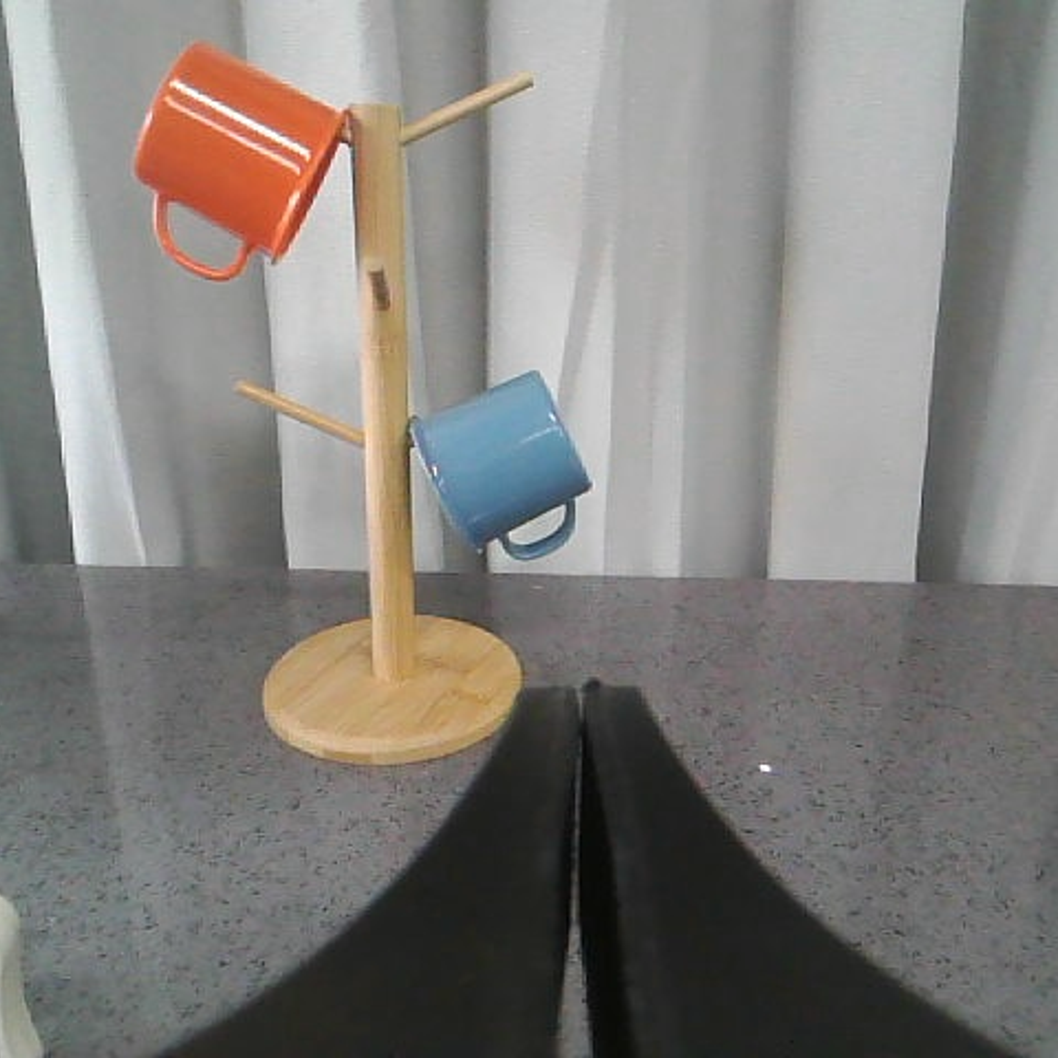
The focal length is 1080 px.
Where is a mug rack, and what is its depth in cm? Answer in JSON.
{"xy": [402, 684], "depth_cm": 55.5}
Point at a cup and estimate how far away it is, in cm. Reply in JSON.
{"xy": [236, 148], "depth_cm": 43.4}
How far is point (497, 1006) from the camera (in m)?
0.060
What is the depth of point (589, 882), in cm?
9.8
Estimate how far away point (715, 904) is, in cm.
7.3
